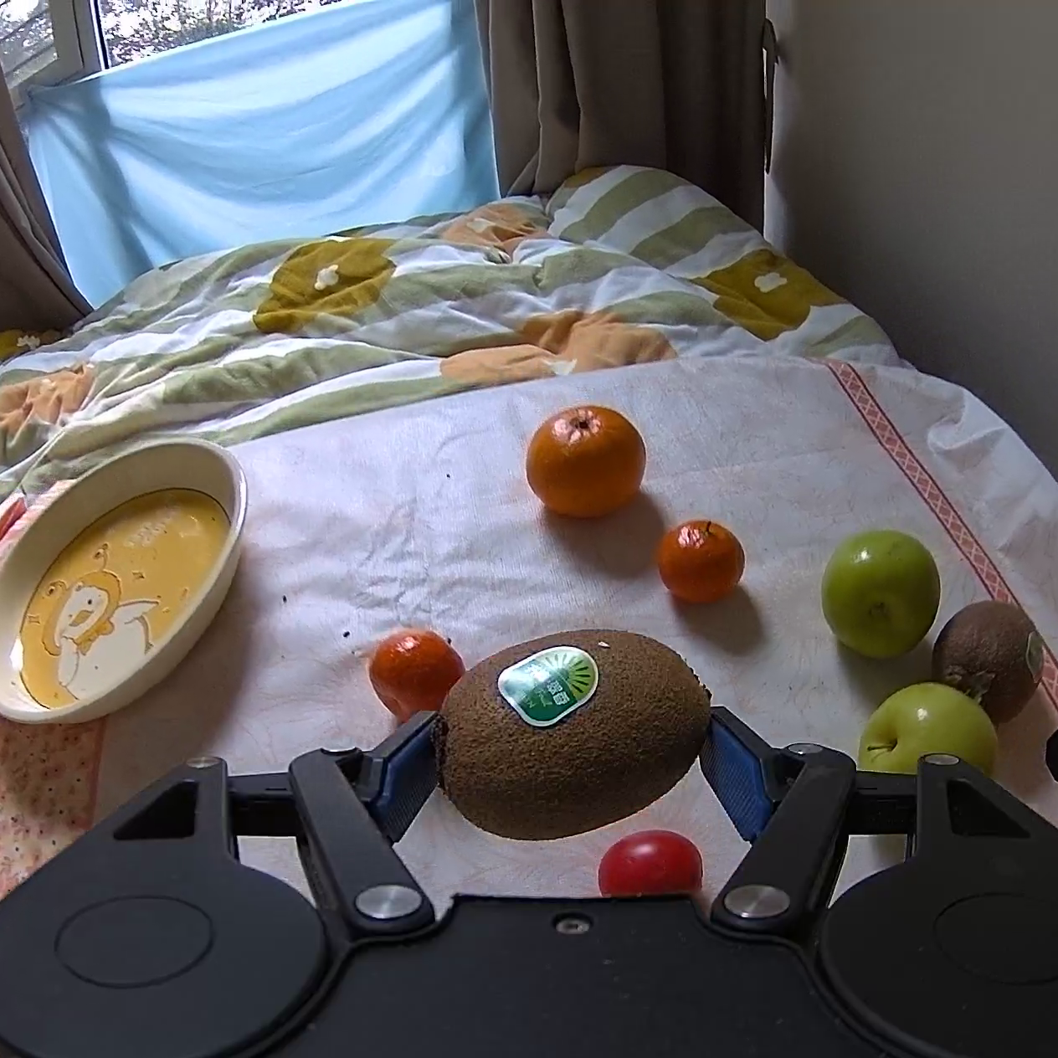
I'm curious how wide the brown kiwi is. A rough figure will do. Reply in plain English.
The brown kiwi measures 4 centimetres across.
Estimate how far from the lens the rumpled flowered quilt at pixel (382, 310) is. A rough figure will do. Reply in plain English.
The range from the camera to the rumpled flowered quilt is 80 centimetres.
From where this photo was taken, how far away is the white cloth? A rough figure will do. Reply in plain English.
From the lens, the white cloth is about 31 centimetres away.
Depth check: which is nearer the camera, the brown kiwi or the oval yellow duck dish? Reply in plain English.
The nearer to the camera, of the brown kiwi and the oval yellow duck dish, is the brown kiwi.
Give me the longest visible dimension of the brown kiwi. A rough figure will do. Reply in plain English.
At its longest, the brown kiwi measures roughly 6 centimetres.
